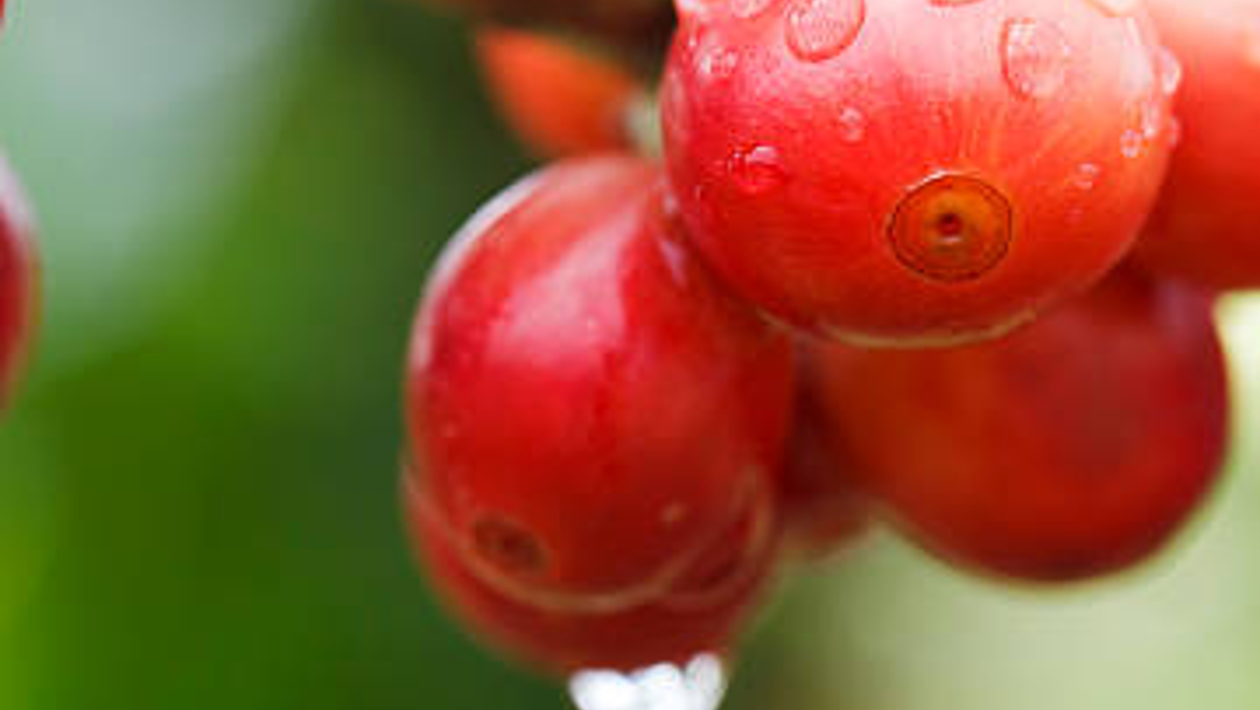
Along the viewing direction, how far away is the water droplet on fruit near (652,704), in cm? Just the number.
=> 12.7
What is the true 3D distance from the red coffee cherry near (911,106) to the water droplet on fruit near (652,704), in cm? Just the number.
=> 3.1
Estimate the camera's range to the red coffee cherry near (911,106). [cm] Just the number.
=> 10.0
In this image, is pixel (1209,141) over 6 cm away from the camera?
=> Yes.
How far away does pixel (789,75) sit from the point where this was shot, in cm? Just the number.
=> 10.0
